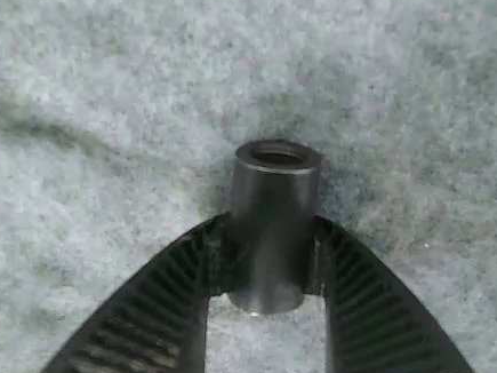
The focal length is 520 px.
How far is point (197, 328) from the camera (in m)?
0.095
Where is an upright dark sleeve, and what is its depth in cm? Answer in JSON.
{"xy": [273, 206], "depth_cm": 10.7}
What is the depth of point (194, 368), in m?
0.089
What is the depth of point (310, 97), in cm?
11.8
